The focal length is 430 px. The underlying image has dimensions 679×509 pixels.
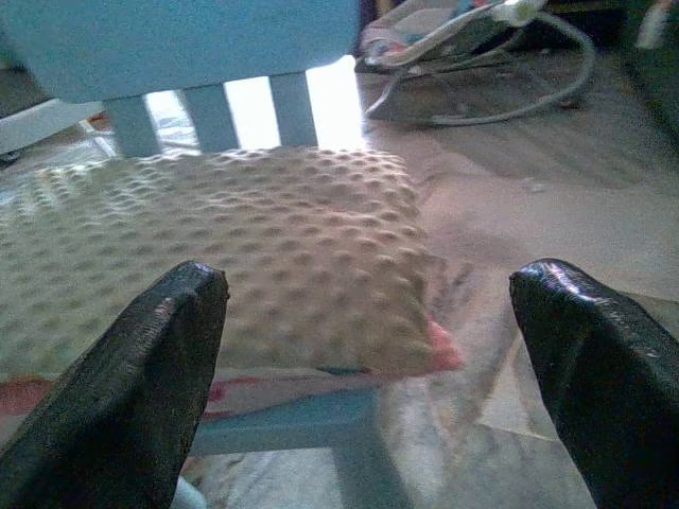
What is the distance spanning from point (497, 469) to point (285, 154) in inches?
18.65

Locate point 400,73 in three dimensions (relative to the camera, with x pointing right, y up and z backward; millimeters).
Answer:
(154, 461, -1128)

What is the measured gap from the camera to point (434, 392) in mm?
645

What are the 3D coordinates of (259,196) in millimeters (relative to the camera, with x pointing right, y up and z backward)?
(-65, 42, -342)

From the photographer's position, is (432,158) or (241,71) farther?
(432,158)

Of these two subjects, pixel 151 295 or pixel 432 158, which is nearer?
pixel 151 295

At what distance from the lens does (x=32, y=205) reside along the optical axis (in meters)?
0.388

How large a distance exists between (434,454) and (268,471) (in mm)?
224

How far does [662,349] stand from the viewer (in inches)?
2.46

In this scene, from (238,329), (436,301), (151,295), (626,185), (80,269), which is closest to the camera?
(151,295)

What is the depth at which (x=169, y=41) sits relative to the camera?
1.342 feet

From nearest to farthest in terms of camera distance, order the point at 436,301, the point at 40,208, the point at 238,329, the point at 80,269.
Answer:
the point at 238,329 < the point at 80,269 < the point at 40,208 < the point at 436,301

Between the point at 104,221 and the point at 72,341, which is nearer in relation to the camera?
the point at 72,341

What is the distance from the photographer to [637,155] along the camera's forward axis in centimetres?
98.2

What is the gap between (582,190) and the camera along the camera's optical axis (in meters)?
0.921

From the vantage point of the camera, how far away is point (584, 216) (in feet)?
2.855

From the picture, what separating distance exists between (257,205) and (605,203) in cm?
82.7

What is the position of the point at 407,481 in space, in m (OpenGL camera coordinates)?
(0.085, -0.300, -0.555)

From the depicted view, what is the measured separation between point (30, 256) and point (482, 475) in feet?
1.805

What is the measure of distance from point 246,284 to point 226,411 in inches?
4.40

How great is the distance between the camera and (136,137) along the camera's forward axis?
45.9 cm

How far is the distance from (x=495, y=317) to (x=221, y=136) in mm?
535

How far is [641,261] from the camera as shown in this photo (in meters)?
0.789
